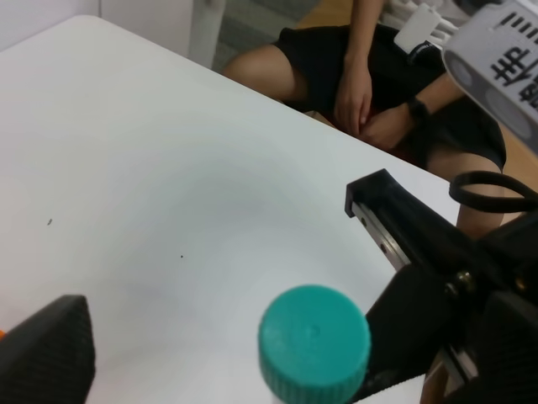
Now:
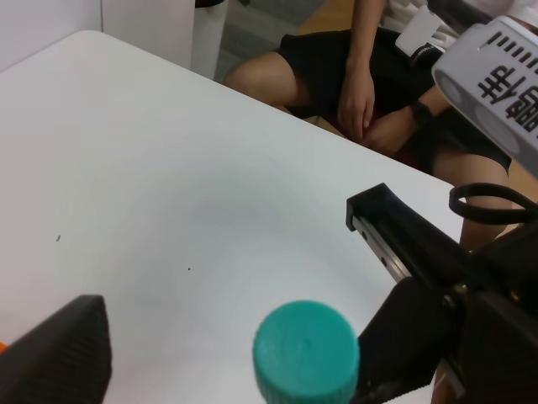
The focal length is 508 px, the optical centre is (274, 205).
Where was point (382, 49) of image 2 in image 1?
[381, 46]
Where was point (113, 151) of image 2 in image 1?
[109, 137]
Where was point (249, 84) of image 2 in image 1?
[246, 76]
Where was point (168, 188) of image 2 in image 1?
[164, 176]
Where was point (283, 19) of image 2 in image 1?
[282, 14]
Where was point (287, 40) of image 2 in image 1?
[285, 34]
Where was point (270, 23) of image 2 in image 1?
[268, 18]
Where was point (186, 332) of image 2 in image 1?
[180, 320]
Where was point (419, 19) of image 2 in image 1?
[419, 17]
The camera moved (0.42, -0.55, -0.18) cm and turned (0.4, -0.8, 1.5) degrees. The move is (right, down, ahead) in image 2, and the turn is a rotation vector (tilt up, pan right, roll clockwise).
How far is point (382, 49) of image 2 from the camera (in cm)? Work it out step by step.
Match in image 1: (381, 46)
Lens distortion: small
With the camera's turn undone = (381, 46) rotated by (-0.4, 0.8, -1.5) degrees = (384, 47)
Disparity in x = 384 - 382 = 2 px, too small to triangulate
Depth by eye ≈ 120.9 cm
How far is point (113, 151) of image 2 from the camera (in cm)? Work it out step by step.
Match in image 1: (109, 137)
Lens distortion: small
With the camera's turn undone = (109, 137) rotated by (-0.4, 0.8, -1.5) degrees = (115, 145)
Disparity in y = 145 - 151 = -6 px, too small to triangulate
Depth by eye ≈ 55.0 cm
